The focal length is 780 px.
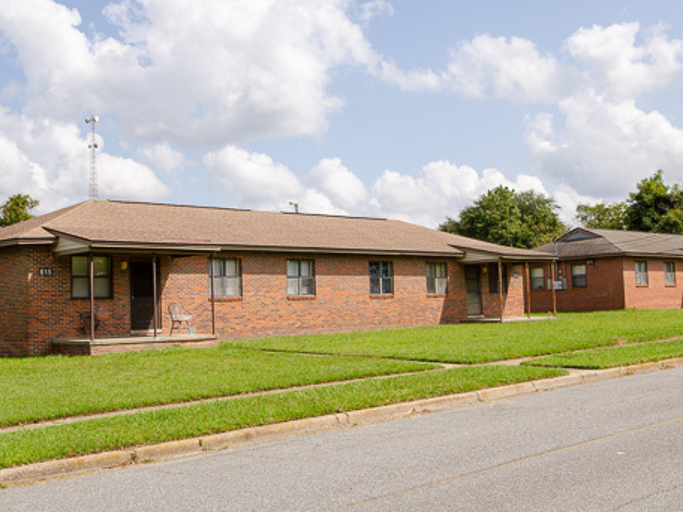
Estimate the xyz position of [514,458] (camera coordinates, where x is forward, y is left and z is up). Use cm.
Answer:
(743, -164, -192)

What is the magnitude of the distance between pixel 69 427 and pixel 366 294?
18.1 m

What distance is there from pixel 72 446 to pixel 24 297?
1282cm

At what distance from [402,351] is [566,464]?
1084 cm

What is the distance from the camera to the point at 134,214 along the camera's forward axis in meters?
25.0

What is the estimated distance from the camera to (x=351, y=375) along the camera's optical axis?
13.5 meters

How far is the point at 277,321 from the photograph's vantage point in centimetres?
2462

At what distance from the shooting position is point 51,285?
2004 centimetres

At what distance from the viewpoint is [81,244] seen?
1892 centimetres

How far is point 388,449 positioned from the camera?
8.21 m

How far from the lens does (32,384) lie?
44.5 ft

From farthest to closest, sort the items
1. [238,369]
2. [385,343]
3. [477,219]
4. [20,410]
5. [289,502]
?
1. [477,219]
2. [385,343]
3. [238,369]
4. [20,410]
5. [289,502]

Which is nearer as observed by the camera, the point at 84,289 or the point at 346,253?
the point at 84,289

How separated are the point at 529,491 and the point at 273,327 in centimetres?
1875

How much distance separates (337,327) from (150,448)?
1784 cm

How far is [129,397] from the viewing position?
11.6m

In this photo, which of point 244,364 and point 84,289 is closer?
point 244,364

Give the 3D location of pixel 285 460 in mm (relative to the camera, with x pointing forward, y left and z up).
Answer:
(7951, 565, -2061)

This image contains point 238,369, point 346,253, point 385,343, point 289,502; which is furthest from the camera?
point 346,253

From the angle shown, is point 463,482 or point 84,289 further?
point 84,289

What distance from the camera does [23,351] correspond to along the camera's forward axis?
1979 centimetres

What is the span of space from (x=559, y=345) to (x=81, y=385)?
10650 millimetres

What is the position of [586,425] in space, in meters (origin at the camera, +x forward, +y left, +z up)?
(9.01, -2.83, -1.96)
